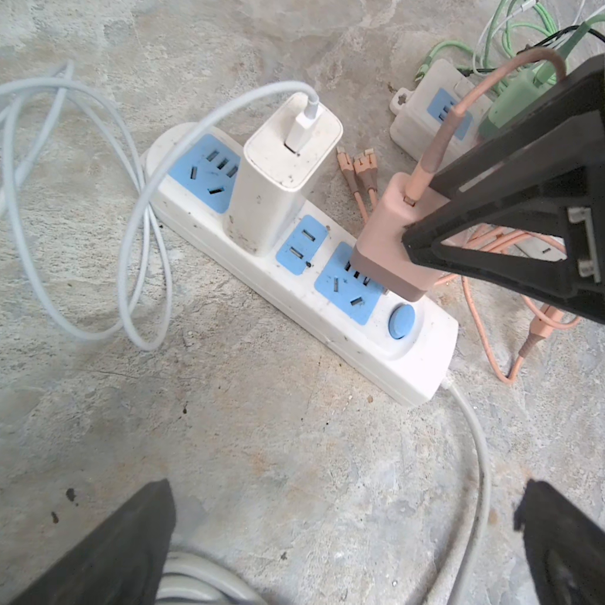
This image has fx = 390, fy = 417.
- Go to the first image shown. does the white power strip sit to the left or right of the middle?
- Right.
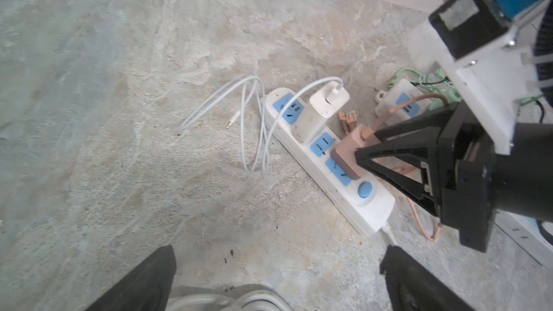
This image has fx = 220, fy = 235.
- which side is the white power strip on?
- Right.
